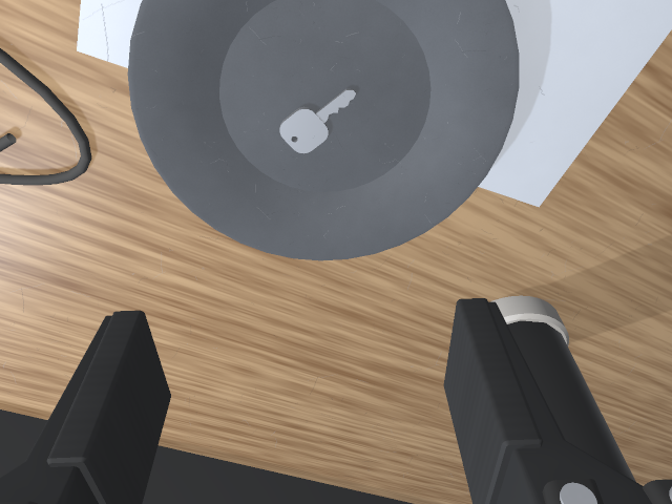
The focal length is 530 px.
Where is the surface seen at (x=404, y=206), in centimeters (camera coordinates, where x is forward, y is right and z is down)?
(34.7, 4.5, -3.0)

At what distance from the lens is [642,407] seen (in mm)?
534

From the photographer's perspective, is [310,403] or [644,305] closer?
[644,305]

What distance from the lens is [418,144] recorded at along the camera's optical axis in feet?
1.07

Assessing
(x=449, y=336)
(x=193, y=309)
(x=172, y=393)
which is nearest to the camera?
(x=193, y=309)

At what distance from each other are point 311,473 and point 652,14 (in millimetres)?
520

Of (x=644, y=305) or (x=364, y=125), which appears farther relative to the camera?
(x=644, y=305)

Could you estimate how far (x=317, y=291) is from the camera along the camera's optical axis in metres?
0.41

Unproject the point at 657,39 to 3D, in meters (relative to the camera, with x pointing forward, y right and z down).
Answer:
(0.298, 0.183, -0.121)

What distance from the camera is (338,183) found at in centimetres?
34.3

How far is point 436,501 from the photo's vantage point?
64.1cm

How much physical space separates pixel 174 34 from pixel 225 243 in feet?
0.49

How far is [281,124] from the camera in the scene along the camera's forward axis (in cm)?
31.2

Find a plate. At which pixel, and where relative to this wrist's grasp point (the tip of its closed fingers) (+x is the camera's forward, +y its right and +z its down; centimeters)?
(374, 145), offset (21.6, 3.0, -8.7)

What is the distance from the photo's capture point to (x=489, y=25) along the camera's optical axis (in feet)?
0.90

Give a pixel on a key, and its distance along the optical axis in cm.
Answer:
(312, 123), 31.3 cm

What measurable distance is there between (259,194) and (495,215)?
0.17m

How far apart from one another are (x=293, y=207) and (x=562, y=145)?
178mm

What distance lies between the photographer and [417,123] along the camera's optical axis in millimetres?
319
